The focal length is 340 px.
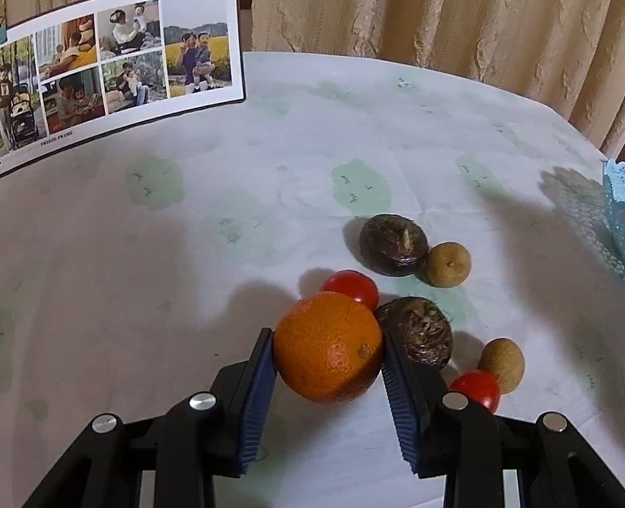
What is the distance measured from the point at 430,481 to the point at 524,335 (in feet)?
0.344

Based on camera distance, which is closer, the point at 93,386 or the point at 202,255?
the point at 93,386

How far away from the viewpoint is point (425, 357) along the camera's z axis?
14.0 cm

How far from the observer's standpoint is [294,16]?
0.546m

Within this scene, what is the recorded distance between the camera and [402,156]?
0.933ft

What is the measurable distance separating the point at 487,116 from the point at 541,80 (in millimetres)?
517

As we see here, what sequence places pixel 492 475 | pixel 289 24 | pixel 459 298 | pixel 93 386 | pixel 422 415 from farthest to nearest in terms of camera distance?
pixel 289 24 > pixel 459 298 > pixel 93 386 > pixel 422 415 > pixel 492 475

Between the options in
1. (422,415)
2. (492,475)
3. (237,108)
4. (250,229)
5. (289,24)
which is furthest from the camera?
(289,24)

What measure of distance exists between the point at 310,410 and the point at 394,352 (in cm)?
5.7

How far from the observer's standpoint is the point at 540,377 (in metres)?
0.151

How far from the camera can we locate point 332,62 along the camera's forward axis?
0.399 m

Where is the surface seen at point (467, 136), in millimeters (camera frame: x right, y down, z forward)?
(173, -132, 337)

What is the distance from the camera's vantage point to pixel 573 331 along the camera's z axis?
17.2 centimetres

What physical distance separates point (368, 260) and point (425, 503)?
13.6 cm

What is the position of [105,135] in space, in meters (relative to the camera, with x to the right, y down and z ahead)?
(-0.204, -0.114, 0.273)

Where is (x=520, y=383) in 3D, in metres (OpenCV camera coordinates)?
(0.112, 0.071, 0.149)

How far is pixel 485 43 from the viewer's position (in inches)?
21.81

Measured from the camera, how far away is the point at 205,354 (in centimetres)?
14.8

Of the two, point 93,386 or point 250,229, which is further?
point 250,229

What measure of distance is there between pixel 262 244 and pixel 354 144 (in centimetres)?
14.4

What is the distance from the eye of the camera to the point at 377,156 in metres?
0.278

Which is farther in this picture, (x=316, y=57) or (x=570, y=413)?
(x=316, y=57)

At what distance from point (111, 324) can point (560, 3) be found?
0.997 m
